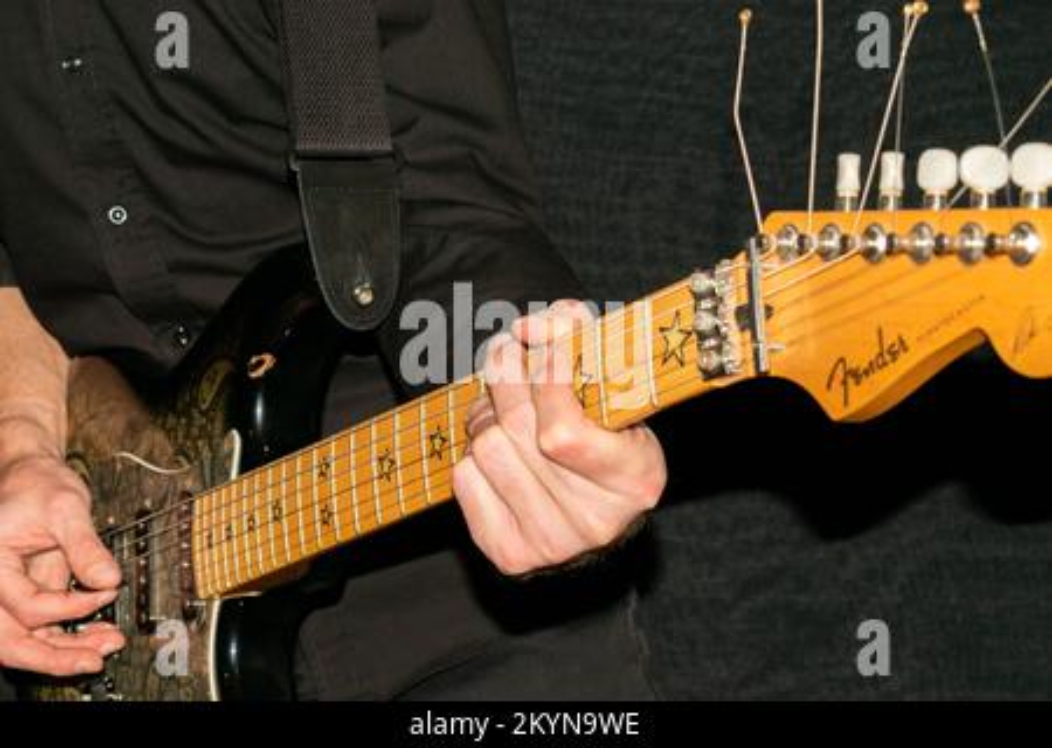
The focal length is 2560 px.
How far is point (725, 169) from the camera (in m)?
1.91
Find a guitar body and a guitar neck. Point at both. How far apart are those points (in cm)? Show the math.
Guitar body: at (183, 461), depth ≈ 158.9 cm
Guitar neck: at (426, 449), depth ≈ 145.0 cm
Difference in the image plane ≈ 15.7 cm
Depth difference = 158.9 − 145.0 = 13.9 cm
Total distance = √(difference in the image plane² + depth difference²) = √(15.7² + 13.9²) = 21.0 cm
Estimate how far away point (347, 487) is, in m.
1.49
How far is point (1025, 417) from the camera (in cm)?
187.5
